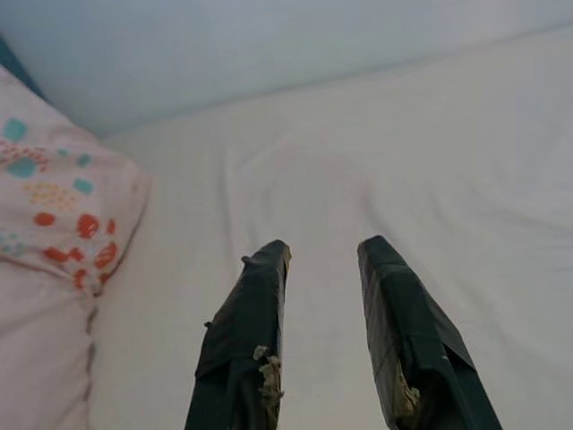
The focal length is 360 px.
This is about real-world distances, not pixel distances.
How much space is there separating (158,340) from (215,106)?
571 mm

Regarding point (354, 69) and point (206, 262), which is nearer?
point (206, 262)

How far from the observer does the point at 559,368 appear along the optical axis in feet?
0.949

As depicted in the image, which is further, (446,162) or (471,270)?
(446,162)

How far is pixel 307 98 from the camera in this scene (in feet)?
2.477

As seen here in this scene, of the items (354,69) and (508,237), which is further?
(354,69)

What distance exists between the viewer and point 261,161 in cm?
61.3

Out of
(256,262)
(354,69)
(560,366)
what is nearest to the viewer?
(256,262)

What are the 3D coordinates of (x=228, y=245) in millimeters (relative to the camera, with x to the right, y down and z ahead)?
(-77, 45, 492)

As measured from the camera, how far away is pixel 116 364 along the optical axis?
41.0 cm

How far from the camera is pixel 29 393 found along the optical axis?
1.097 feet

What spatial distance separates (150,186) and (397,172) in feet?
1.388

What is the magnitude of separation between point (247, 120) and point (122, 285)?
0.410 meters

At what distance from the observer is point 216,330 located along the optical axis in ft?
0.228

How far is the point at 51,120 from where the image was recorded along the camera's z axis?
1.675ft

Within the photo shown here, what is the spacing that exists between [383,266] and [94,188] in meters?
0.515

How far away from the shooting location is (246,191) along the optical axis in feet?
1.861

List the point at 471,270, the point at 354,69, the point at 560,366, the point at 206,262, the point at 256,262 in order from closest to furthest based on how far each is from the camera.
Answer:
the point at 256,262, the point at 560,366, the point at 471,270, the point at 206,262, the point at 354,69

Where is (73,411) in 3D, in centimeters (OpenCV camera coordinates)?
(-22.2, 20.9, 37.9)

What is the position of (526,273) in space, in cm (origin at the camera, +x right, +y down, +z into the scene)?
(23.6, 6.0, 35.2)

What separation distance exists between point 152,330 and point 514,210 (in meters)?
0.441

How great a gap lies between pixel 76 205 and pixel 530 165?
0.581 meters

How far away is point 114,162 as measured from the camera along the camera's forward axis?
0.571 meters
